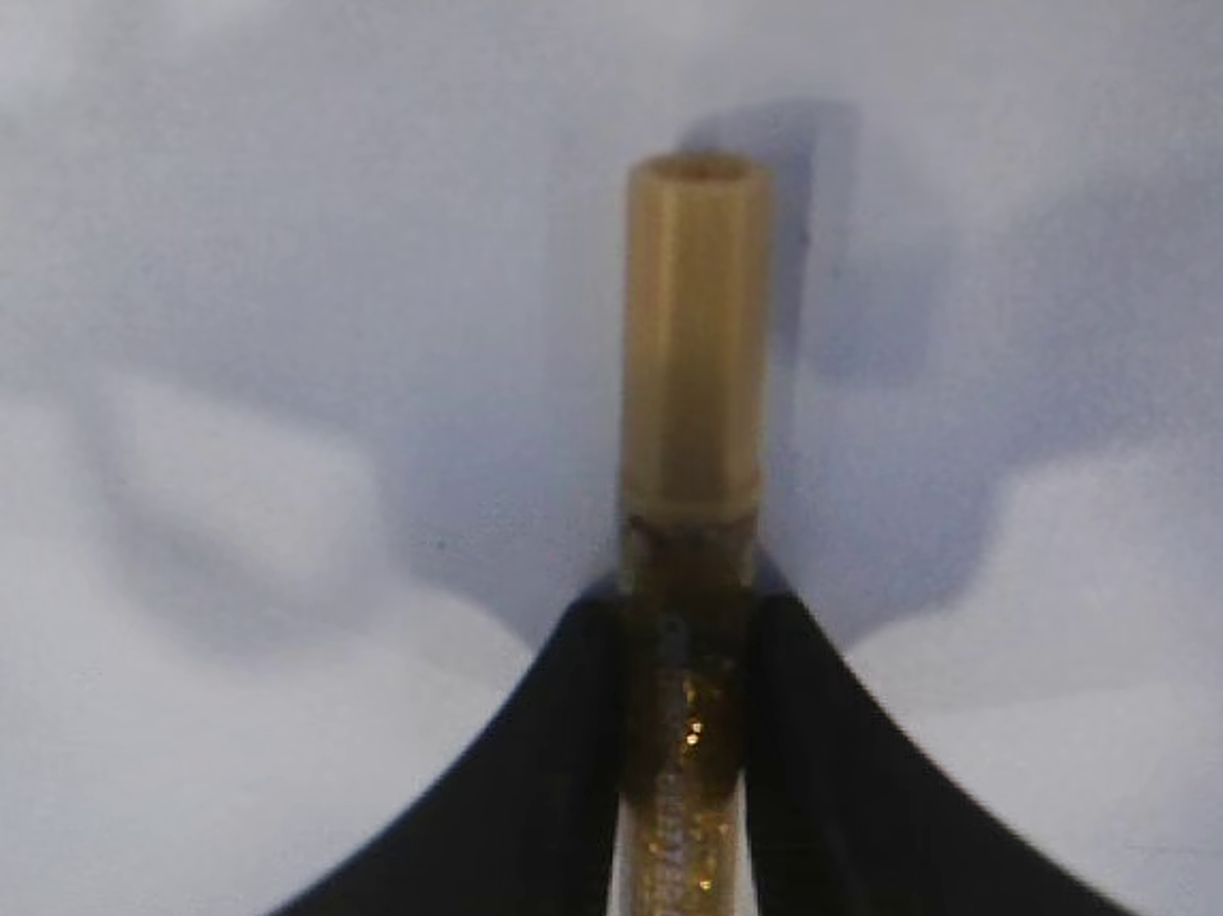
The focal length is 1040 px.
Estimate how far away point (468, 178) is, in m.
0.096
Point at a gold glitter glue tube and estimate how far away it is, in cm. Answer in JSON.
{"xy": [699, 206], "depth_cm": 8.8}
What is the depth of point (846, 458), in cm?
10.7
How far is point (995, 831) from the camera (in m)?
0.074
